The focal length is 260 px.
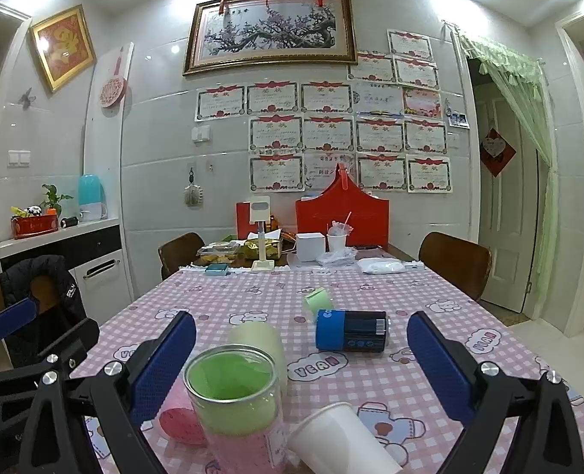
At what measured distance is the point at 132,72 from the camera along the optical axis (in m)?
1.235

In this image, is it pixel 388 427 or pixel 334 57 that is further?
pixel 334 57

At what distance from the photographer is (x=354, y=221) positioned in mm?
1141

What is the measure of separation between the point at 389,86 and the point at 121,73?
1.661m

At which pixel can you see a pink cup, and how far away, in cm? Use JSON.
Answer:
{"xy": [180, 422], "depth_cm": 20.7}

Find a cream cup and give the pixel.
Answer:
(261, 345)

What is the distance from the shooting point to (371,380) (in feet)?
1.036

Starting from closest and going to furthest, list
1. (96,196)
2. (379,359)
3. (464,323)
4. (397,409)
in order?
1. (397,409)
2. (379,359)
3. (464,323)
4. (96,196)

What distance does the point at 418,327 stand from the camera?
9.4cm

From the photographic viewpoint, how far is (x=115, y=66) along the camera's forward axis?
3.889 feet

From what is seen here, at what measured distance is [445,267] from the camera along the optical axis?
2.813 ft

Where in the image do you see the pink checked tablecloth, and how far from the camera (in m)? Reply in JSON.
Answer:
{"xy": [394, 392], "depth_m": 0.286}

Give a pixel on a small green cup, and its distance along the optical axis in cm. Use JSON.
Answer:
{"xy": [319, 300], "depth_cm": 49.2}

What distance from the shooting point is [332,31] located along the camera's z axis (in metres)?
1.153

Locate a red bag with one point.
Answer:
(342, 217)

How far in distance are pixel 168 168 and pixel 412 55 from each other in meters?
1.563

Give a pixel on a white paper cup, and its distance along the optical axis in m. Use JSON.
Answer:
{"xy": [344, 452], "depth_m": 0.155}

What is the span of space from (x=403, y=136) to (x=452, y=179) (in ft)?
1.237

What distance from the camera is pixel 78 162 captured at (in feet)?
4.153

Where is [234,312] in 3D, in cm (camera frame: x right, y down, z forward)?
(-12.6, 16.4, 55.7)

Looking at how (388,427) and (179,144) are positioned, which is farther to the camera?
(179,144)

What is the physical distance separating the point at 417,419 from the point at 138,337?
486 mm

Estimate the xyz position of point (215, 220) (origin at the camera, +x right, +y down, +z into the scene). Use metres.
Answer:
(-0.413, -0.086, 1.382)
